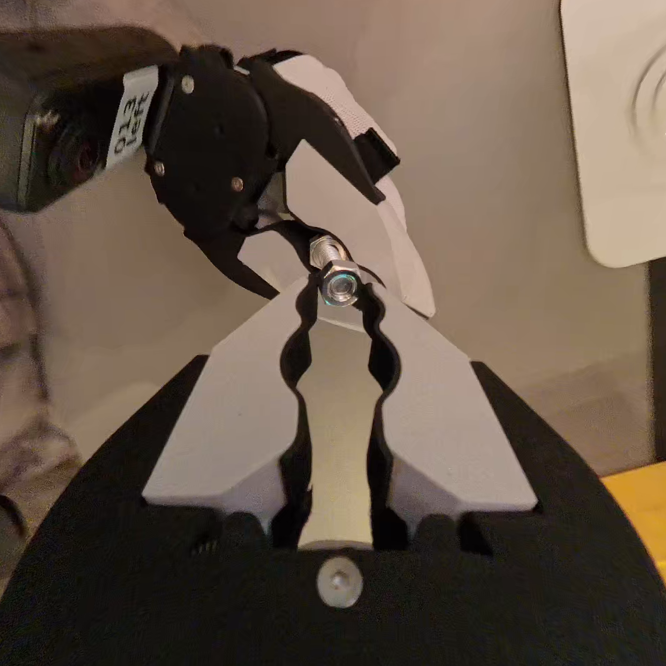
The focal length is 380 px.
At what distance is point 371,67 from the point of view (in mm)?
283

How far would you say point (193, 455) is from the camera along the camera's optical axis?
0.072 meters

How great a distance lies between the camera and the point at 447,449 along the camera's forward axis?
0.238ft

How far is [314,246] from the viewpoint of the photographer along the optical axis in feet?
0.548

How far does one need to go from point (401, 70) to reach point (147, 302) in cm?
29.1

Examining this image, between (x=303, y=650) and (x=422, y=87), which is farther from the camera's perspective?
(x=422, y=87)

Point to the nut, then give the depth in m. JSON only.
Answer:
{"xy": [340, 286], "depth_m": 0.144}

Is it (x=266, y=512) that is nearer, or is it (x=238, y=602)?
(x=238, y=602)

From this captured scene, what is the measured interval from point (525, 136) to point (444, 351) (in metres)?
0.280

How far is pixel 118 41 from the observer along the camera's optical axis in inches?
5.44

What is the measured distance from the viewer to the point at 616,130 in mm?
283

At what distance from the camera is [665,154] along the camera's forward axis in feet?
0.929

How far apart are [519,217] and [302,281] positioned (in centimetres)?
26.0

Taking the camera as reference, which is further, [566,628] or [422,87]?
[422,87]

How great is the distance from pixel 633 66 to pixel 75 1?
372mm

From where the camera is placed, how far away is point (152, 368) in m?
0.372

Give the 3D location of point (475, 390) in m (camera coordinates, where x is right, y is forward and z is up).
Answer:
(0.032, 0.085, -0.013)

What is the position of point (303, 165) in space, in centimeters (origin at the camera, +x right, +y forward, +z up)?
(-1.2, 15.4, 6.9)
